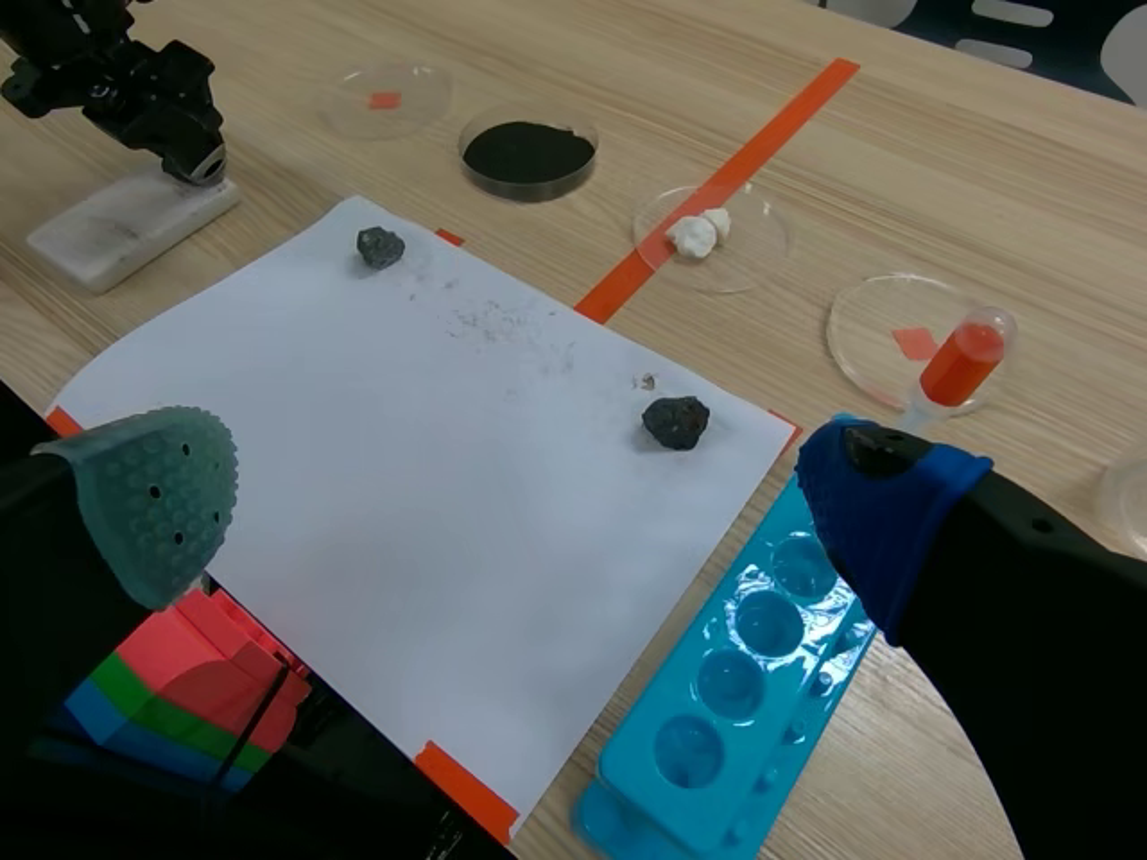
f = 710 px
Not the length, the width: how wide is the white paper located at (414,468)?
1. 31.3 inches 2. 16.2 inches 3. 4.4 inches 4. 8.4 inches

4.

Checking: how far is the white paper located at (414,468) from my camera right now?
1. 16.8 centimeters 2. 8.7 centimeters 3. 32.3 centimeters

3.

